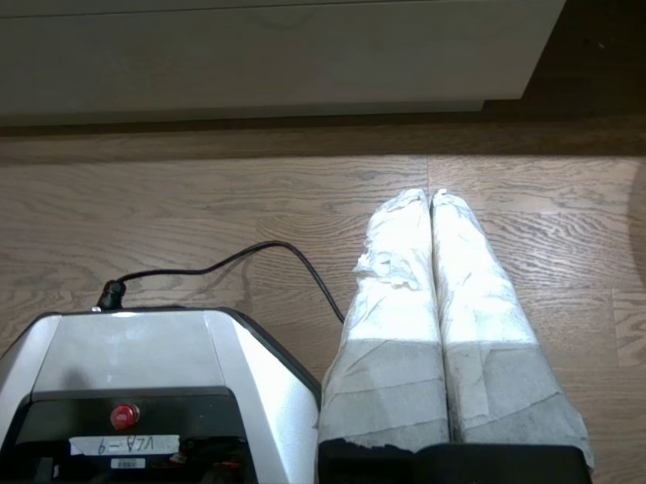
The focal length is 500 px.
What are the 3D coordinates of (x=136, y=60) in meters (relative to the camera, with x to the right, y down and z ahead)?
(-0.257, -0.253, 0.718)

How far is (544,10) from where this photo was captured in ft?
1.807

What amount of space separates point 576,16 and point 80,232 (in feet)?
3.271

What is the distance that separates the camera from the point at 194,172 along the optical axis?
93.4cm

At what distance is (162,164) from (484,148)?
1.925 ft

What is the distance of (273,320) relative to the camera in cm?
85.2

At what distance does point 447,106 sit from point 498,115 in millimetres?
103

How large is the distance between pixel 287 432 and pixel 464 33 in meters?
0.529

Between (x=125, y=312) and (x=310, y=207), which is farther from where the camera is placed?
(x=310, y=207)

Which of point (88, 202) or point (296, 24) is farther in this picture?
point (88, 202)

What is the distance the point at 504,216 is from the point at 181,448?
59.5 centimetres

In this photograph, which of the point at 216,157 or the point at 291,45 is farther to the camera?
the point at 216,157

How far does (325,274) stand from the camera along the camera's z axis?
2.800 ft

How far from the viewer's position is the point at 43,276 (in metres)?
0.937

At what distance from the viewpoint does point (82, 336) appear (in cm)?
62.4

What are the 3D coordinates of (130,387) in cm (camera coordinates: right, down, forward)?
(-22.1, 16.9, 60.5)

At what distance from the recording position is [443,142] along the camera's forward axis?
867mm

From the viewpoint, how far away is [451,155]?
0.860 meters

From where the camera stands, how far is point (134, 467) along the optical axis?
59.6cm

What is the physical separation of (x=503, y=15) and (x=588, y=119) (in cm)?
37.4

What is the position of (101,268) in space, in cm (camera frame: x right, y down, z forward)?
(-38.7, 4.6, 92.3)
